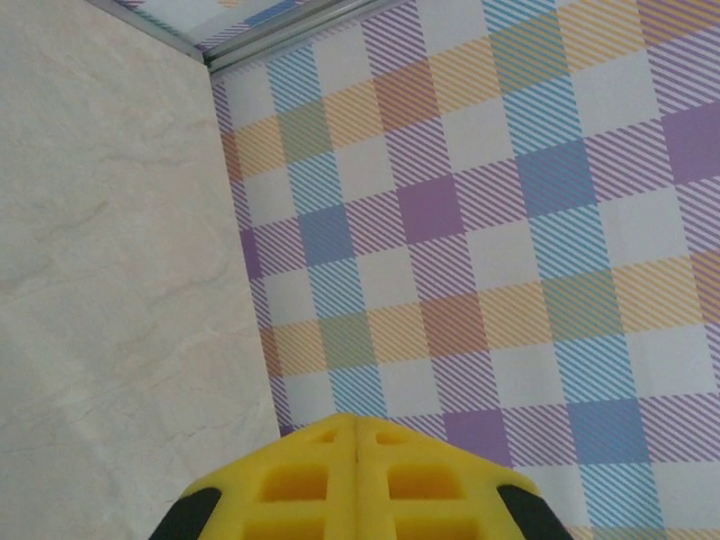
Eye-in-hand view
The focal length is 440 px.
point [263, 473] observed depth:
68 millimeters
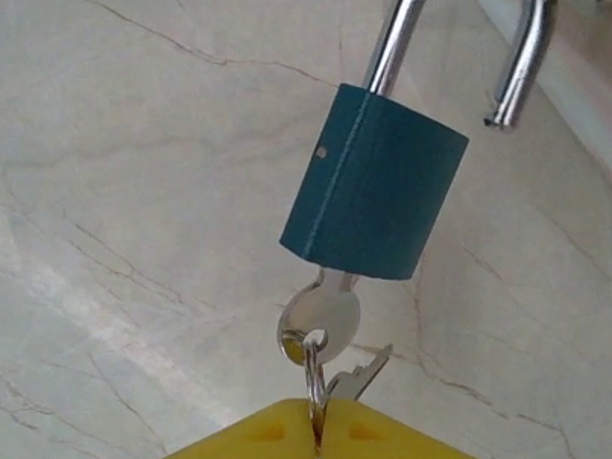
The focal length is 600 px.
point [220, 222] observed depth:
137 millimeters
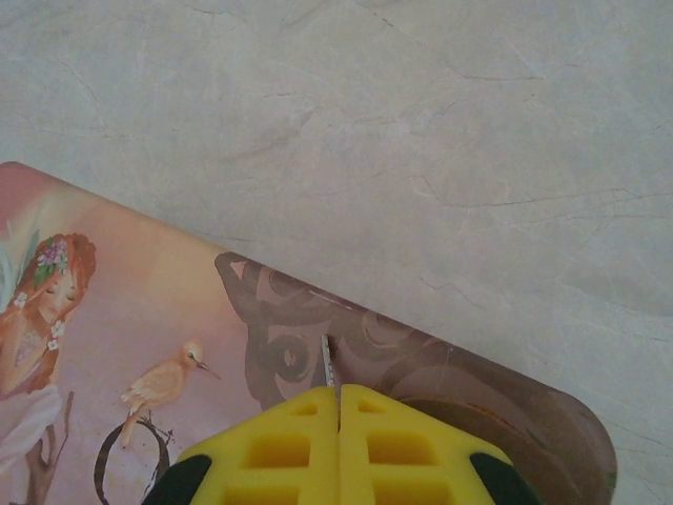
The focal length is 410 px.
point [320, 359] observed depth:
115 millimeters
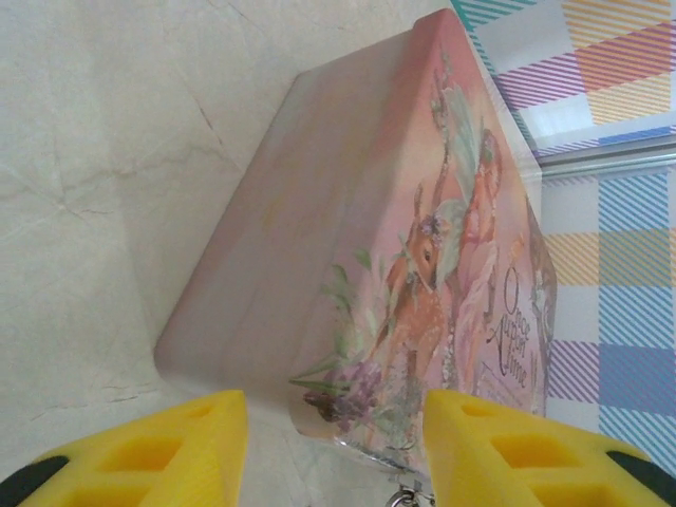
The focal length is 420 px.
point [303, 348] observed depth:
113 millimeters
